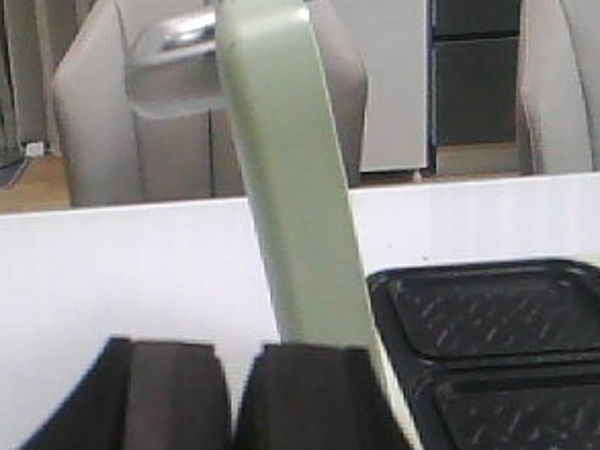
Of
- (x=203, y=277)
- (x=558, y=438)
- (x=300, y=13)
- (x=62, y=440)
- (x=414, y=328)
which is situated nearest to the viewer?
(x=62, y=440)

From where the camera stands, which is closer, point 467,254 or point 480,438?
point 480,438

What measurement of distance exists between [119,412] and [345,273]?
0.23m

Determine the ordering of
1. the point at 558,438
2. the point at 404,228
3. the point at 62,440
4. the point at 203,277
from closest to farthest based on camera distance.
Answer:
the point at 62,440
the point at 558,438
the point at 203,277
the point at 404,228

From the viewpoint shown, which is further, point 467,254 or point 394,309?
point 467,254

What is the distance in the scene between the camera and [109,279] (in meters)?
0.76

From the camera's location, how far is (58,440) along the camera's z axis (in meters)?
0.09

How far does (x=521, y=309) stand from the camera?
0.55 metres

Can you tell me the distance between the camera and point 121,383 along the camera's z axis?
105mm

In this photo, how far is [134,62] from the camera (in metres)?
0.37

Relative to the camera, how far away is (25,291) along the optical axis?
0.75 m

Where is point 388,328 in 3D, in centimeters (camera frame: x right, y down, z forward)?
(4.6, 5.4, 53.0)

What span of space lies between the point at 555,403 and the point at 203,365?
37.7 cm

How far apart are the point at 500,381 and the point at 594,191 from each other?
0.48 meters

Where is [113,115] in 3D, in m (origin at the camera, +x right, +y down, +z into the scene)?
(-0.294, -0.173, 1.563)

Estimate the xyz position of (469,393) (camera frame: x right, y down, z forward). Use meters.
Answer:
(0.077, 0.077, 0.470)

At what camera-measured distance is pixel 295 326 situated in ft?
1.10

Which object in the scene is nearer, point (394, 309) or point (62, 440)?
point (62, 440)

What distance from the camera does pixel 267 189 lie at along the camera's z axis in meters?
0.32

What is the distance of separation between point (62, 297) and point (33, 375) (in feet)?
0.39

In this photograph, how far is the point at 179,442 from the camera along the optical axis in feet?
0.32

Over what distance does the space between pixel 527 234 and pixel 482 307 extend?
27.6 cm
